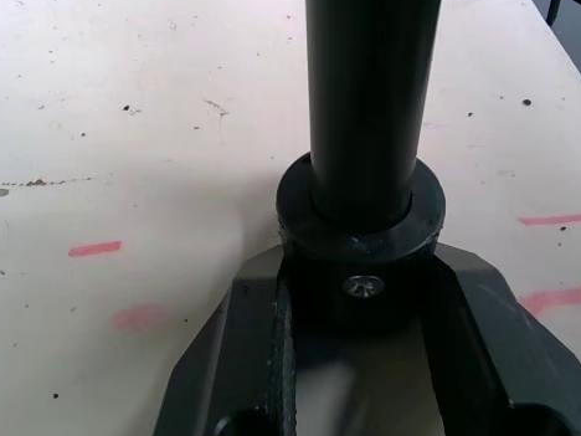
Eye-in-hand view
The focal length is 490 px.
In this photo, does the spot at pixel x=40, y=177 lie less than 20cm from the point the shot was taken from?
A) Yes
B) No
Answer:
A
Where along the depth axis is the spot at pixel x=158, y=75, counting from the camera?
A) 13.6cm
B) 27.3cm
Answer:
A
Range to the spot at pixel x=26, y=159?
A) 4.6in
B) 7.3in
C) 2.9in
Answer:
A
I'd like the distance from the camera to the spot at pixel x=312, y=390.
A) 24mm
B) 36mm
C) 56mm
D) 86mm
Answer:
D
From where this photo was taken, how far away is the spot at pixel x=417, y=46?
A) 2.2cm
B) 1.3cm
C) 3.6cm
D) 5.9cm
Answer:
D
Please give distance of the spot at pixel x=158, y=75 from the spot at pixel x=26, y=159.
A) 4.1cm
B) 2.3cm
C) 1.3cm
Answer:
A
